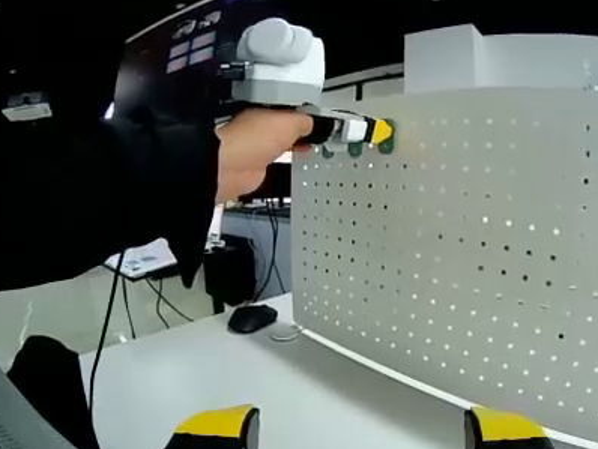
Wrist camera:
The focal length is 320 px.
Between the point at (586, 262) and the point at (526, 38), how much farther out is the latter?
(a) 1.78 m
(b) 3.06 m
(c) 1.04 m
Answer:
a
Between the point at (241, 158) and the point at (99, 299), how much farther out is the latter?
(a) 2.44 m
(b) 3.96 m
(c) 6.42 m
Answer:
a
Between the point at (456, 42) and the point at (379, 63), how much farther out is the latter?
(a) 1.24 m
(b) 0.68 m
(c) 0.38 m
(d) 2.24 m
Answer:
a
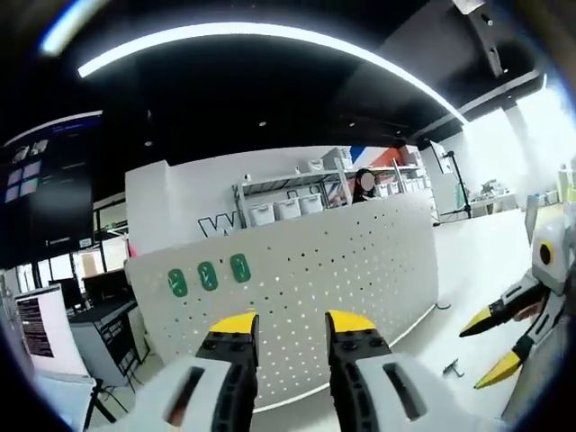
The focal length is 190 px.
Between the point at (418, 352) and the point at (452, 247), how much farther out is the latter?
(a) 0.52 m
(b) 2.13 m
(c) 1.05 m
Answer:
a
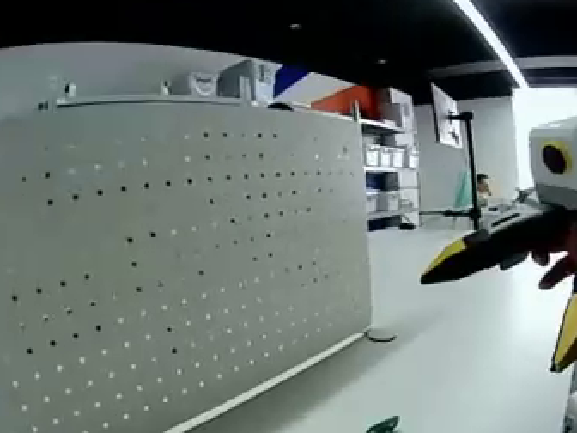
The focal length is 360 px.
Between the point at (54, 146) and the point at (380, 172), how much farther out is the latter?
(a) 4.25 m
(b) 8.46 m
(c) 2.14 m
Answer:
a
